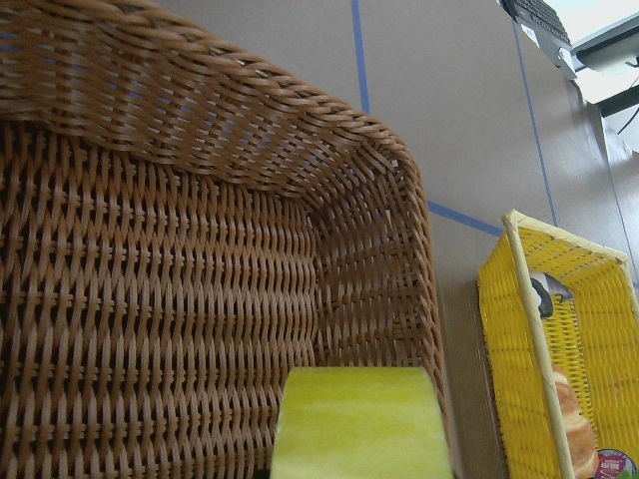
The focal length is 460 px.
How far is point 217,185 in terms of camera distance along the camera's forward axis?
24.6 centimetres

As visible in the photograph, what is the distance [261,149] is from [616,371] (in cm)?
51.6

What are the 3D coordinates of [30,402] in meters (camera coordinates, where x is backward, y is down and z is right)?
(-0.170, 0.060, -0.107)

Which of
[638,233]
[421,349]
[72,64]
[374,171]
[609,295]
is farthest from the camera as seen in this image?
[638,233]

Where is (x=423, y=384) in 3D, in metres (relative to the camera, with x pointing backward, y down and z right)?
(-0.143, 0.044, 0.032)

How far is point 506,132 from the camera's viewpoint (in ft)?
1.951

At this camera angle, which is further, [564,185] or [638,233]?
[638,233]

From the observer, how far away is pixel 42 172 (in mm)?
189

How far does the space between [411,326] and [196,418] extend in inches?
4.58

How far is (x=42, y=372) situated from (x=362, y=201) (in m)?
0.179

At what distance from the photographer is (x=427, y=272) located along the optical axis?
254mm

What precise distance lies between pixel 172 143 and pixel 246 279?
3.05 inches

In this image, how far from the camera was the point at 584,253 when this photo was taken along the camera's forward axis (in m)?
0.484

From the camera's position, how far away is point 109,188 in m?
0.208

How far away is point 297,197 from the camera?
278mm

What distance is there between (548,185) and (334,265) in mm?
508

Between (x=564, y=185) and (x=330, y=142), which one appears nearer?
(x=330, y=142)

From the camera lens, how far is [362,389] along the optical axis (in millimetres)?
141

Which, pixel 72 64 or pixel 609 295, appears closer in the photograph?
pixel 72 64

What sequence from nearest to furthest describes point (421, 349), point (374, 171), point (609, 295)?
point (421, 349)
point (374, 171)
point (609, 295)

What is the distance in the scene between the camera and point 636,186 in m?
1.125

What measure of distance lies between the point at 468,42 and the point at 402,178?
1.314 feet

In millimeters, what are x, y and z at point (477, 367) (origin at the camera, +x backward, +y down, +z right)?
(-400, 109, 137)
